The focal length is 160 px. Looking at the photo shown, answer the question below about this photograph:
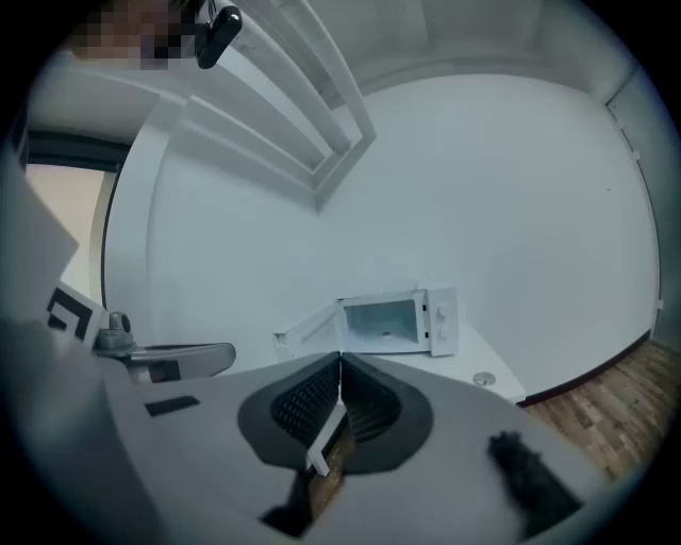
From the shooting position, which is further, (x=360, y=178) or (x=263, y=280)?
(x=360, y=178)

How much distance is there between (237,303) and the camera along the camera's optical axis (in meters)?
0.521

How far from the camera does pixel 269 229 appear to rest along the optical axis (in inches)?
27.71

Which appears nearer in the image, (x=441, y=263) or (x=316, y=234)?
(x=441, y=263)

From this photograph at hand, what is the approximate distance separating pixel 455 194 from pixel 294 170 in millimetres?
968

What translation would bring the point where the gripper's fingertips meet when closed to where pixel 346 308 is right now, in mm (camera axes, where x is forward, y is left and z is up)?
(562, -26, -100)

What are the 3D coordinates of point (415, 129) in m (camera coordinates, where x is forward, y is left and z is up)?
(0.767, -0.466, 0.903)

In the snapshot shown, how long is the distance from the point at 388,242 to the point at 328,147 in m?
0.834

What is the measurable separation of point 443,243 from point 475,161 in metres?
0.529

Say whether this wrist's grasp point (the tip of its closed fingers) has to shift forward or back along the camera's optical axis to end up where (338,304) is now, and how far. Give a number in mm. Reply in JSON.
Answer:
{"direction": "forward", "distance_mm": 517}

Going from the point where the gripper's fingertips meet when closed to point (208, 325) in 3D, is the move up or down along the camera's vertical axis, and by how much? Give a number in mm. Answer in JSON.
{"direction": "down", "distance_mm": 117}

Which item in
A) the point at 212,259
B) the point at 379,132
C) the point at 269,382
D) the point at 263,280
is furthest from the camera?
the point at 379,132

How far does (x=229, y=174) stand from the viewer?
525 millimetres

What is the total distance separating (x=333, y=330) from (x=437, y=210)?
2.583 ft

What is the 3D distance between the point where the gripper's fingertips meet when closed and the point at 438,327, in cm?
51.1

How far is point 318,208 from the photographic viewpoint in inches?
42.27

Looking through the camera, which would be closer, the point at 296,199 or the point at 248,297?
the point at 248,297

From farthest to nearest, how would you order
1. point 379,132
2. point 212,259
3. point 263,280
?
point 379,132 → point 263,280 → point 212,259

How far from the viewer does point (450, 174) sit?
2.320ft

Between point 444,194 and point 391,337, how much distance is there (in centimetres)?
78.8

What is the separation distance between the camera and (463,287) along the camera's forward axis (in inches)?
27.73

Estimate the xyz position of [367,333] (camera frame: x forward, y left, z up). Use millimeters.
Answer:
(764, -128, -307)

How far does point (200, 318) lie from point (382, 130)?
139.0cm

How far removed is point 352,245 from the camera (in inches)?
38.11

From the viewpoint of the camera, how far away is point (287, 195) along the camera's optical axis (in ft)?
2.761

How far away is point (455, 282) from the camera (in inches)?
28.42

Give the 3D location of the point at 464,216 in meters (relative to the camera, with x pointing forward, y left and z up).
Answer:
(0.692, -0.634, 0.286)
